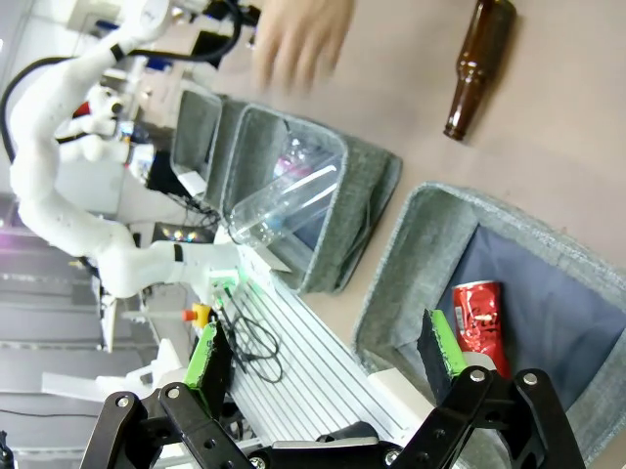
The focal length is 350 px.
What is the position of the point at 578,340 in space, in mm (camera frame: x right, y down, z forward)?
(264, 99, 277)

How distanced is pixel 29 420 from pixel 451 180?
3878 millimetres

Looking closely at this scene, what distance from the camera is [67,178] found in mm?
4781

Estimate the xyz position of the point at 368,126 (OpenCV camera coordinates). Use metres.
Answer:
(0.082, -0.173, 0.514)

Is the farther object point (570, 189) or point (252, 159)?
point (252, 159)

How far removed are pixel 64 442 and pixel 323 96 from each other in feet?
12.108

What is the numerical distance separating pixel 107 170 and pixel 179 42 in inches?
165.37

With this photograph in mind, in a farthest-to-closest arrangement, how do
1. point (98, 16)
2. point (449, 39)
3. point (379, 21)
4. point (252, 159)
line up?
point (98, 16)
point (252, 159)
point (379, 21)
point (449, 39)

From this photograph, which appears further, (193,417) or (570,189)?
(570,189)

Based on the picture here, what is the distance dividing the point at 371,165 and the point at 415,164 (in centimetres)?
6.3

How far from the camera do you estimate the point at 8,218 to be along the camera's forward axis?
4.122 m

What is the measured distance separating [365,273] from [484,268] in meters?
0.184

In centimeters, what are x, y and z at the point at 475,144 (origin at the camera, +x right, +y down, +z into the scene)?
(19.4, -11.6, 38.6)

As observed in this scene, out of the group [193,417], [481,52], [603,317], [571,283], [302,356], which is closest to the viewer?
[193,417]

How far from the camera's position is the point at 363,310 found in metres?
0.391

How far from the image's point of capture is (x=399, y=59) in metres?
0.473

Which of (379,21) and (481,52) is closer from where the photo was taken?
(481,52)

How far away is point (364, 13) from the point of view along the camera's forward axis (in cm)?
52.8

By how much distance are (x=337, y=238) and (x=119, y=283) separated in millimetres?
647

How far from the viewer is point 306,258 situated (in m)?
0.577

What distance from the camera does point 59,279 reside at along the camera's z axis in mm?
3908

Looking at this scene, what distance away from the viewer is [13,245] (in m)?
3.797

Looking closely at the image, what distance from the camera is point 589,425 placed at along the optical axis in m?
0.234
